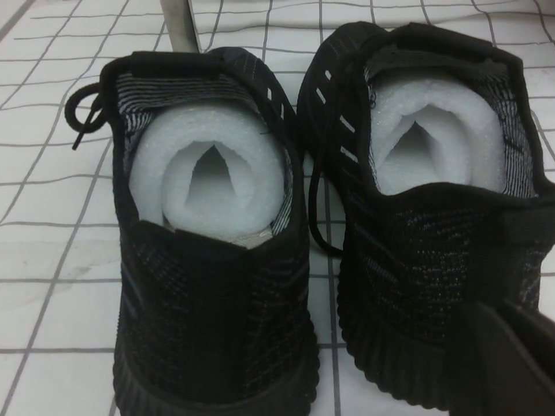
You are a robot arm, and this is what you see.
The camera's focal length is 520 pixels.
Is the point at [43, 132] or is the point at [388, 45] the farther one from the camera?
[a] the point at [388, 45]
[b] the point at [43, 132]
[b]
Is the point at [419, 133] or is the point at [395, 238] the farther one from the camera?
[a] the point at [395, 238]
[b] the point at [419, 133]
[b]
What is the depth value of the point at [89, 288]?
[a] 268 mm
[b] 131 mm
[a]
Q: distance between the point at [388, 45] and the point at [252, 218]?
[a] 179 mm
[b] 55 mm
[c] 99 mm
[c]
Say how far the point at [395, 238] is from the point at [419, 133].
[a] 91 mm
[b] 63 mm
[a]
